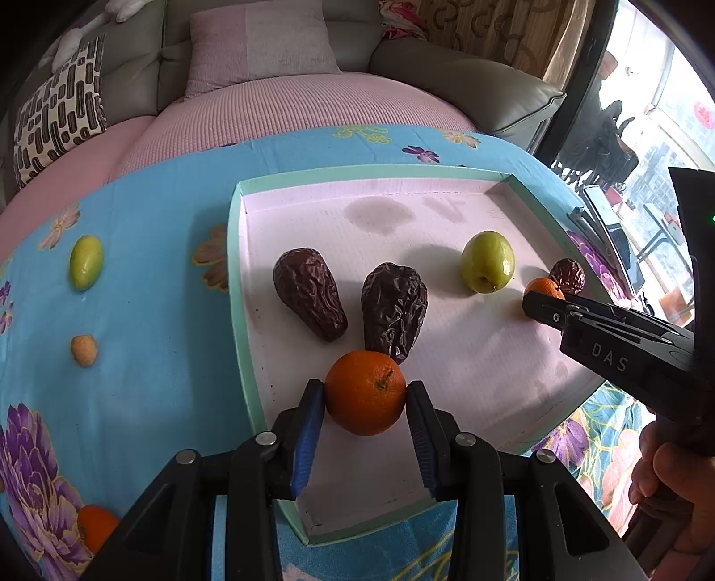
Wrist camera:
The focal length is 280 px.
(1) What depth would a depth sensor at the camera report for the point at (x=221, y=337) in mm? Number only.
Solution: 144
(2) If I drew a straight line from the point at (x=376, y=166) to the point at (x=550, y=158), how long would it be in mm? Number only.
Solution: 1009
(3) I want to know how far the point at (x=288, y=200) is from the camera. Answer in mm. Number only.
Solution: 200
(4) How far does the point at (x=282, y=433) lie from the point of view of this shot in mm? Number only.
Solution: 80
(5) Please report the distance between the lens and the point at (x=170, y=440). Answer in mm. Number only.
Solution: 109
